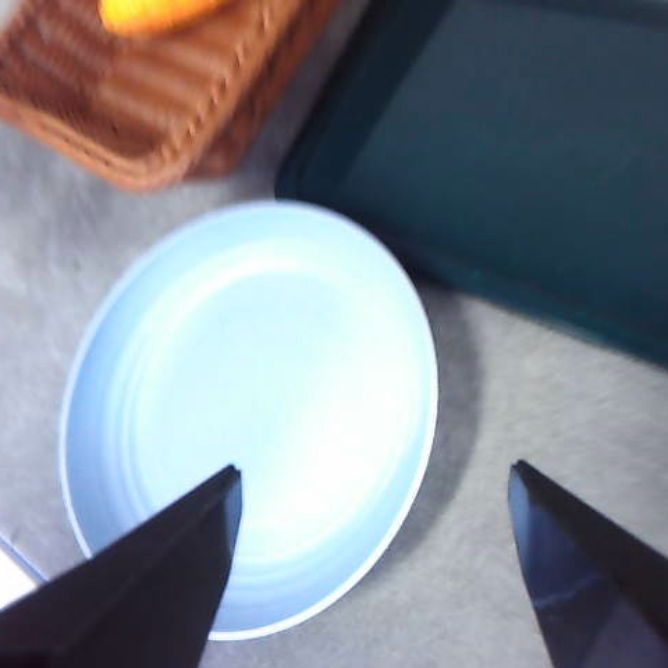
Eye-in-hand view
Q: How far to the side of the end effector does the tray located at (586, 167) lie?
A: Right 3.7 inches
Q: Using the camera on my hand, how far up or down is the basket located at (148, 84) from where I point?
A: Up 2.9 inches
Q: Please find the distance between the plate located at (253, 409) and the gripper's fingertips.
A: 7.7 inches
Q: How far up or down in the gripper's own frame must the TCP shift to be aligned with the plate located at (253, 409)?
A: Down 3.0 inches
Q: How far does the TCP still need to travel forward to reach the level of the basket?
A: 12.5 inches
